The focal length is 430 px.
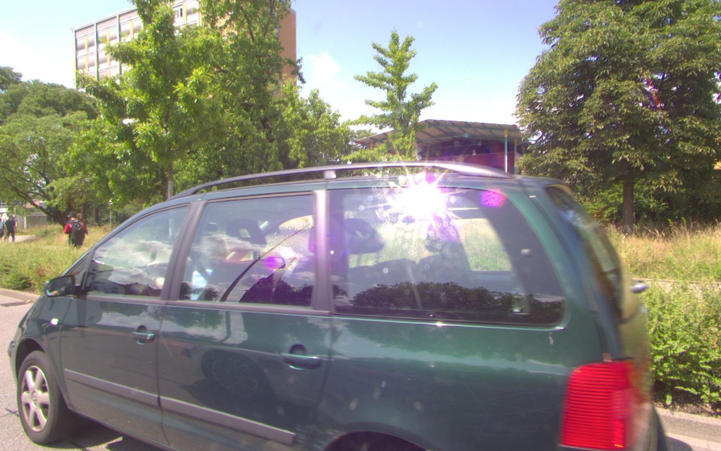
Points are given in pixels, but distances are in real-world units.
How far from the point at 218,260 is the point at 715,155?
47.2ft

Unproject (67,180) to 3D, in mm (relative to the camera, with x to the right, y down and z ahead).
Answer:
(-17435, -2538, 25572)

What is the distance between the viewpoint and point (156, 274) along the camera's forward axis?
2897 millimetres

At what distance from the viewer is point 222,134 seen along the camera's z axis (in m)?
8.43

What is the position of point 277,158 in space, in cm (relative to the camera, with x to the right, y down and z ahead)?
(-365, -281, 1890)

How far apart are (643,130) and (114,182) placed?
1844cm

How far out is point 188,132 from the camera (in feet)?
24.6

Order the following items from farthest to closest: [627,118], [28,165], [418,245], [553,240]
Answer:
[28,165], [627,118], [418,245], [553,240]

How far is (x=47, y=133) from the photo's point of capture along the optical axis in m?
27.0

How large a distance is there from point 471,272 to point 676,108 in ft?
42.8

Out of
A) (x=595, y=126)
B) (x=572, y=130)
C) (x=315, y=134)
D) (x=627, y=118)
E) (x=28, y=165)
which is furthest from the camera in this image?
(x=28, y=165)

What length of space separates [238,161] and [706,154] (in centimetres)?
1633

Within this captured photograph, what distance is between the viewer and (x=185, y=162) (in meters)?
8.84

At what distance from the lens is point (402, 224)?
1897 mm

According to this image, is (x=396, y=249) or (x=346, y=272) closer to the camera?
(x=396, y=249)

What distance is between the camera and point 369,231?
2.01 metres

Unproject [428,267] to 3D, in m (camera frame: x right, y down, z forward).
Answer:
(0.38, 0.23, 2.42)

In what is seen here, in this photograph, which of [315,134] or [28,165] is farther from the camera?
[28,165]

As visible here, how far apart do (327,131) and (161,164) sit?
10.2 meters

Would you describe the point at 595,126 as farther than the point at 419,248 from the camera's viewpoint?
Yes

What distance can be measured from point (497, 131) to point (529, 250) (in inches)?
1757

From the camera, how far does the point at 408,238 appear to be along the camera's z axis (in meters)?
1.71

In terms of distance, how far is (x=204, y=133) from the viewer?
814cm
